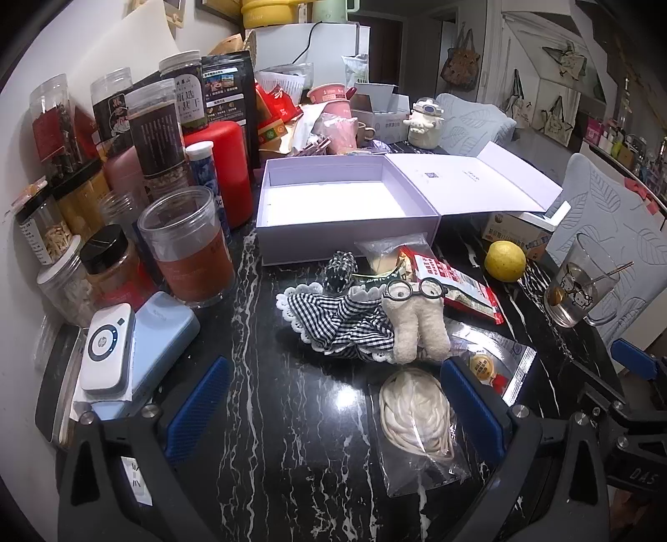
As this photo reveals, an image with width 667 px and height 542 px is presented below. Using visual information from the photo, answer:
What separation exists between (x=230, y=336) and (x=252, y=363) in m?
0.039

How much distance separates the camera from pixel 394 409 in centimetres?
17.5

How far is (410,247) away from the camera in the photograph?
273 millimetres

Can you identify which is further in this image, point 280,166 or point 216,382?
point 280,166

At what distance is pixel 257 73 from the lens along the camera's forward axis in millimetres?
470

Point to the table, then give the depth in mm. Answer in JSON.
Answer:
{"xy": [267, 459], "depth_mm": 162}

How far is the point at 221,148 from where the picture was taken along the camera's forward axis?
10.63 inches

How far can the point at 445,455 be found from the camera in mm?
146

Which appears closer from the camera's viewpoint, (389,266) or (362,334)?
(362,334)

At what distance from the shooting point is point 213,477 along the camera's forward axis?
144mm

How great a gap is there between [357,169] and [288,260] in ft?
0.845

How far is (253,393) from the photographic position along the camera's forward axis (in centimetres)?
20.1

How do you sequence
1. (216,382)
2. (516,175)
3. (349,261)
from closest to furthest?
(216,382)
(349,261)
(516,175)

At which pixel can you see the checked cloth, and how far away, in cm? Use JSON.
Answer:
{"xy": [334, 319], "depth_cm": 21.0}

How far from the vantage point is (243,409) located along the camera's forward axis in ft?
0.624

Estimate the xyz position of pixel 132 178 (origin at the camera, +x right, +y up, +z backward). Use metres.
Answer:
(-0.238, 0.124, -0.216)

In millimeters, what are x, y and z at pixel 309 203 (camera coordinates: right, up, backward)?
(-37, 128, -405)

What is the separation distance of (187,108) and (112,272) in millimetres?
215

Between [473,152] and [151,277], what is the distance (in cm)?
83.1
